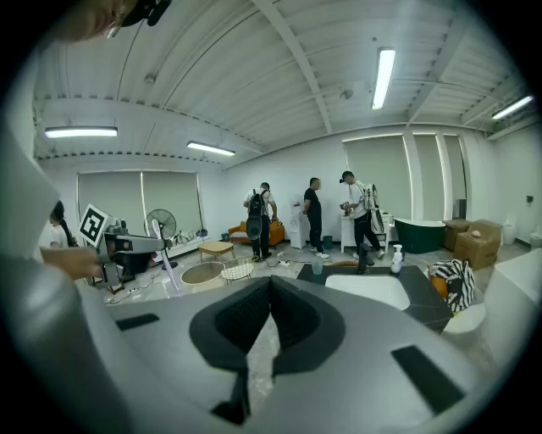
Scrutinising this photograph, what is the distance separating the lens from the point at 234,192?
431.5cm

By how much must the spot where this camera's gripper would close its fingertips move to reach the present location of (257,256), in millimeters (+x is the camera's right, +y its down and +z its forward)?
(-272, 807, 2565)

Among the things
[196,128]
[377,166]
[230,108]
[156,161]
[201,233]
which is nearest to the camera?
[230,108]

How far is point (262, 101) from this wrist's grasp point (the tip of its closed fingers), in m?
2.368

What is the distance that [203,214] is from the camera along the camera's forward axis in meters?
3.955

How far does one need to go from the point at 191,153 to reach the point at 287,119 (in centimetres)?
266.5

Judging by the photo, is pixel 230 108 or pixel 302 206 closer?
pixel 230 108

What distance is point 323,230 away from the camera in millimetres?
3045

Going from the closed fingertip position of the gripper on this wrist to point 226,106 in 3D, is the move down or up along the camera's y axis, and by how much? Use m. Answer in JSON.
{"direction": "up", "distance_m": 1.772}

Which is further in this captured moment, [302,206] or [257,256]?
[302,206]

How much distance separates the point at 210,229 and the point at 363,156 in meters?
4.892

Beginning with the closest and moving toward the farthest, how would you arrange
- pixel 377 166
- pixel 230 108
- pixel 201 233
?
pixel 230 108
pixel 377 166
pixel 201 233

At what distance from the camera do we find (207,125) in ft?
6.470

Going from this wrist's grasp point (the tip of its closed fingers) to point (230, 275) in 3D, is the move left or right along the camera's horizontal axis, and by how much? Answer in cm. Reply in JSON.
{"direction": "left", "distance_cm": 45.2}

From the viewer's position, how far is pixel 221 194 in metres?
4.484

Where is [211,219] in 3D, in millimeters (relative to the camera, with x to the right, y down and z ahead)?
(-2045, 124, 4163)

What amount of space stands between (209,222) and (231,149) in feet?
8.035

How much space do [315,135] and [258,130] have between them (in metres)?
1.322

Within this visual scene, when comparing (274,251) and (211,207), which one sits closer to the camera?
(274,251)

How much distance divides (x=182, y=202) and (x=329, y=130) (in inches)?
172.67

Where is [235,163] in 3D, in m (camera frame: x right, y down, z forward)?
(-1.160, -1.764, 3.988)

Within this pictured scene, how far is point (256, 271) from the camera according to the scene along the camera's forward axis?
7.284ft

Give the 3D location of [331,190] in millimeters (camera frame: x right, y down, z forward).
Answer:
(1444, -621, 2850)

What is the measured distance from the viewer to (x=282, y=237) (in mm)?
3474

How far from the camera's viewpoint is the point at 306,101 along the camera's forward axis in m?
1.637

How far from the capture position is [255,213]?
241.0 centimetres

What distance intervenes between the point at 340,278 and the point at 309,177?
2.808 metres
